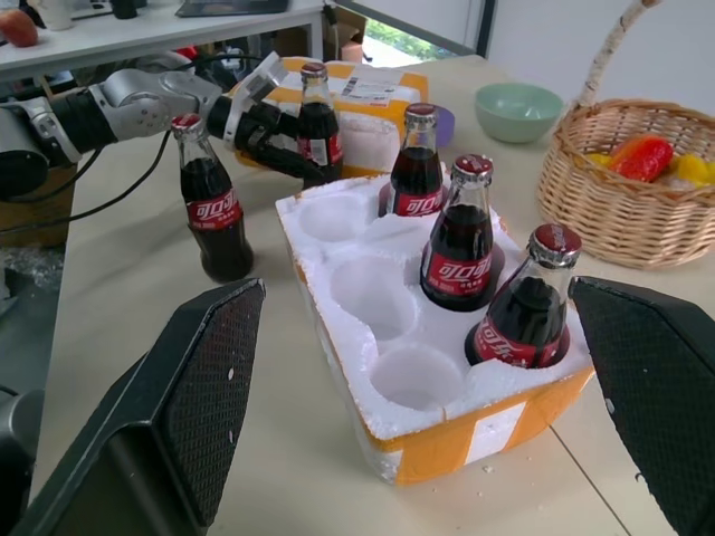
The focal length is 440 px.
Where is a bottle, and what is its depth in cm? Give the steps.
Pixel: (215, 211)
Edges: (185, 203), (234, 191)
Apparent span = sqrt((234 - 185)^2 + (203 - 191)^2) = 50 px
True span: about 4.4 cm
Distance = focal length * true span / apparent span = 440 * 4.4 / 50 = 38.7 cm
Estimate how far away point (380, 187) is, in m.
0.424
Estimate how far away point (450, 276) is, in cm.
33.3
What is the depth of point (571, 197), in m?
0.485
